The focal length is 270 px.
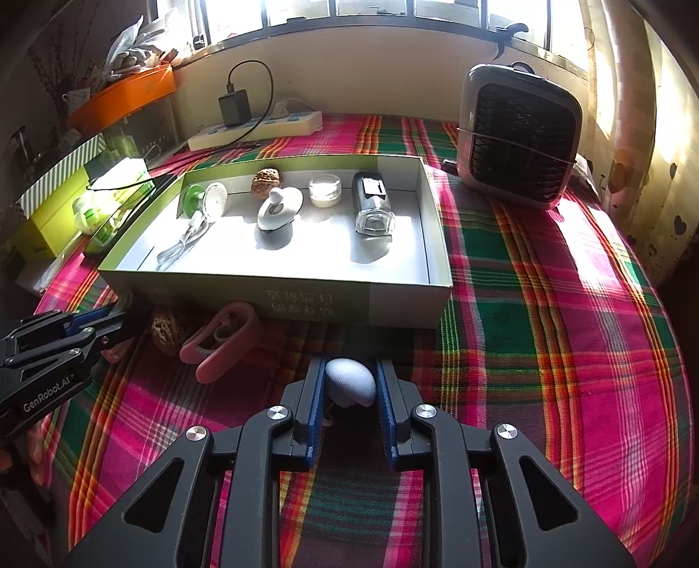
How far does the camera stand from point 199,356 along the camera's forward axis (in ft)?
0.398

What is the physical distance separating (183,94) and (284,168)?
503mm

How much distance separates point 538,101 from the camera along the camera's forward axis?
134mm

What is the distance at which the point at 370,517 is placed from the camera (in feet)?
0.272

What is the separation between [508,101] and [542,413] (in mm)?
228

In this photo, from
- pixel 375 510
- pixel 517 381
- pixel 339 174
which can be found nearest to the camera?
pixel 375 510

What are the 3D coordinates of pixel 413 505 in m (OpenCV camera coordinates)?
(0.028, 0.090, 0.085)

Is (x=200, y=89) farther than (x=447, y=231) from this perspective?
Yes

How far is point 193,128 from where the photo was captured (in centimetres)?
47.5

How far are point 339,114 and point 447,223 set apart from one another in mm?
390

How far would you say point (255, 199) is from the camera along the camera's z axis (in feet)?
0.762

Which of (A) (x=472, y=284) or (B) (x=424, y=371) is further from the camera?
(A) (x=472, y=284)

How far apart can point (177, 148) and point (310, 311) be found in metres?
0.576

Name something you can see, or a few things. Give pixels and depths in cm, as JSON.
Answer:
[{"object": "plaid tablecloth", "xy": [546, 328], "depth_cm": 13.3}, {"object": "small heater", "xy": [520, 136], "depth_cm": 16.4}, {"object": "charger", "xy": [235, 109], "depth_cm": 35.3}, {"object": "small jar", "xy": [324, 190], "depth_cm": 20.5}, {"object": "pink clip", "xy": [223, 341], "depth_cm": 12.5}, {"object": "pale blue mushroom-shaped knob", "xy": [351, 382], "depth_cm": 10.1}]

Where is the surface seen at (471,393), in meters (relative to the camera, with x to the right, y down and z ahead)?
(0.061, 0.049, 0.115)

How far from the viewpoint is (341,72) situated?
37.8 cm

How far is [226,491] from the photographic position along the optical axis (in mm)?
89

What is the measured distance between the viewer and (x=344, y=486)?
0.093m
